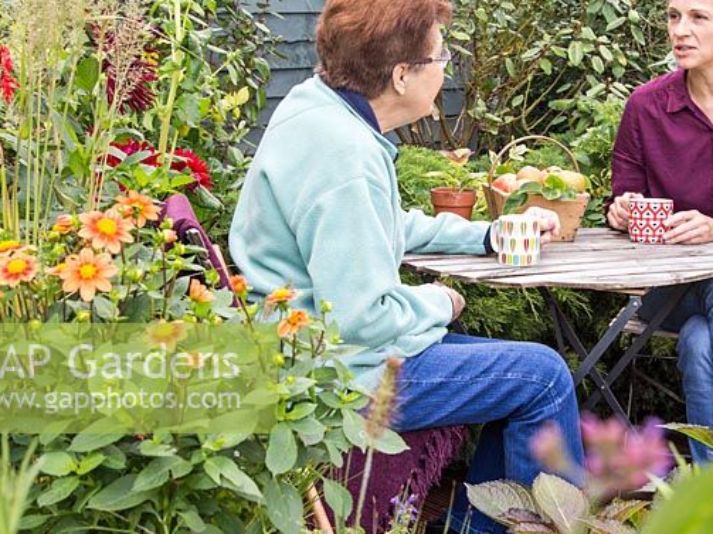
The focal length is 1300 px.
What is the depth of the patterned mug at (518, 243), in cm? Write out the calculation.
Endpoints: (515, 213), (515, 267)
Real span ~ 12.3 cm
Apparent span = 267 - 213 = 54 px
Depth = focal length * real span / apparent span = 1300 * 12.3 / 54 = 296.1 cm
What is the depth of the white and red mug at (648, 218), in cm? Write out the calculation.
Endpoints: (650, 198), (650, 244)
Real span ~ 11.9 cm
Apparent span = 244 - 198 = 46 px
Depth = focal length * real span / apparent span = 1300 * 11.9 / 46 = 336.3 cm
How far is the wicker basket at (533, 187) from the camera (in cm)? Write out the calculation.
Endpoints: (490, 166), (588, 202)
Real span ~ 26.4 cm
Apparent span = sqrt((588 - 490)**2 + (202 - 166)**2) = 104 px
Depth = focal length * real span / apparent span = 1300 * 26.4 / 104 = 330.0 cm
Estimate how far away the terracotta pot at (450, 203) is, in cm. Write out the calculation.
Endpoints: (430, 198), (476, 201)
Real span ~ 12.0 cm
Apparent span = sqrt((476 - 430)**2 + (201 - 198)**2) = 46 px
Depth = focal length * real span / apparent span = 1300 * 12.0 / 46 = 339.1 cm
